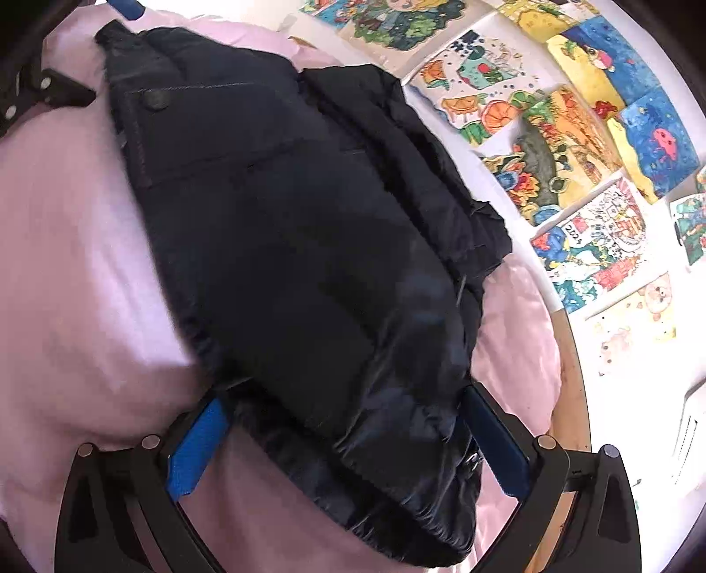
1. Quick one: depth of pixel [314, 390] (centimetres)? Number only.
8
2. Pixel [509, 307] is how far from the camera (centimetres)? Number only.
38
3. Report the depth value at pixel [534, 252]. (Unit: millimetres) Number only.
599
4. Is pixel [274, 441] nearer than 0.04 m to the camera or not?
No
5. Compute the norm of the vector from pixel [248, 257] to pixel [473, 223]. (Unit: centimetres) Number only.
41
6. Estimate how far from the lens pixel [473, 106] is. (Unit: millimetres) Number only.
488
